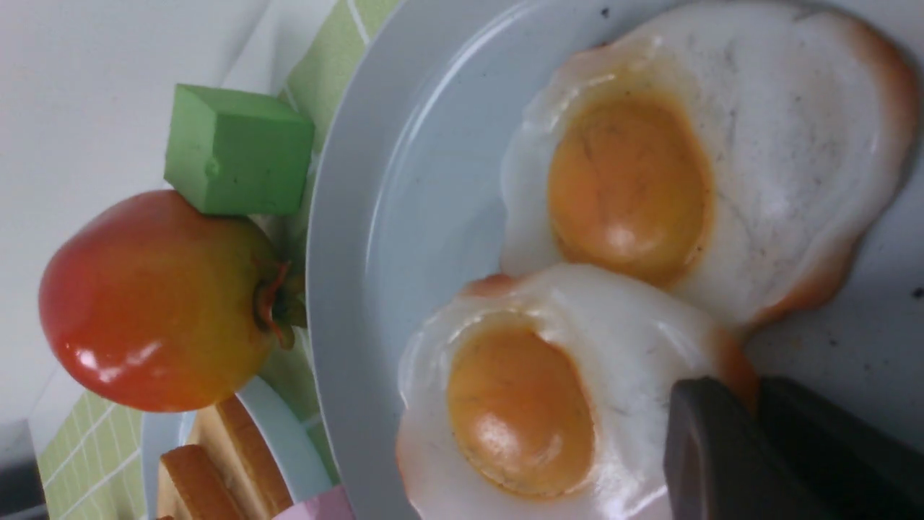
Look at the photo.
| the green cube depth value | 8.3 inches |
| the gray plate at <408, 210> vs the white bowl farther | The white bowl |
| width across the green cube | 1.9 inches |
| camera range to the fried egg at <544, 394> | 5.5 inches |
